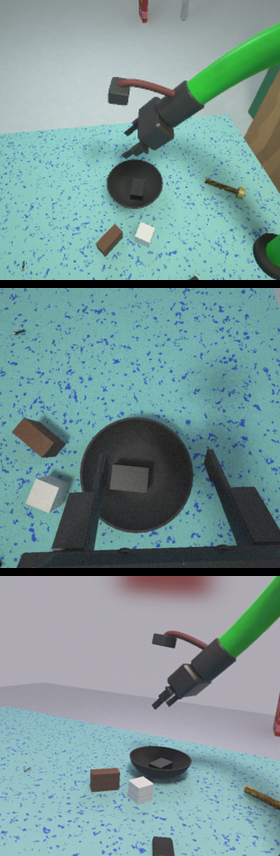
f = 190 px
Input: Looking at this photo, what's the depth of the cube at [47, 493], in cm?
Output: Looks like 24.8 centimetres.
Input: Looking at this photo, what's the depth of the bolt at [18, 332], in cm?
Output: Looks like 31.0 centimetres.
Input: Looking at this photo, what's the depth of the spot at [44, 440], in cm?
Output: Looks like 25.3 centimetres.
Input: Looking at this photo, what's the depth of the bowl at [143, 451], in cm?
Output: Looks like 27.7 centimetres.
Input: Looking at this photo, what's the depth of the spot at [108, 345], in cm?
Output: Looks like 30.3 centimetres.
Input: Looking at this photo, what's the depth of the block at [129, 478], in cm?
Output: Looks like 24.8 centimetres.
Input: What's the depth of the spot at [97, 326] in this frame, in cm?
Output: I'd say 30.8 centimetres.
Input: Need depth of the spot at [8, 293] from the camera. Measure in cm.
Output: About 32.4 centimetres from the camera.
